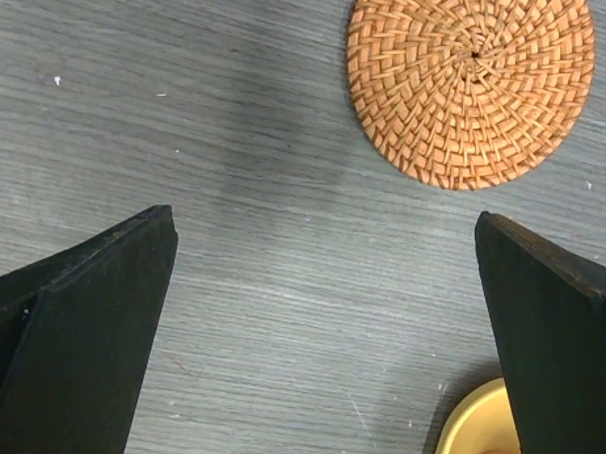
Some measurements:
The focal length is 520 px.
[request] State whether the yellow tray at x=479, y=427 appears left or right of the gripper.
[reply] right
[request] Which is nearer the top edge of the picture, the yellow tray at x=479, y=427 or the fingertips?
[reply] the fingertips
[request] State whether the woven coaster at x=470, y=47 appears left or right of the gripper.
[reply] right
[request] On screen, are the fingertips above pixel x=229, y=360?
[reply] yes
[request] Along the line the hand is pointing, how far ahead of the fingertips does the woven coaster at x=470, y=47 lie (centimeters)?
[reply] 8
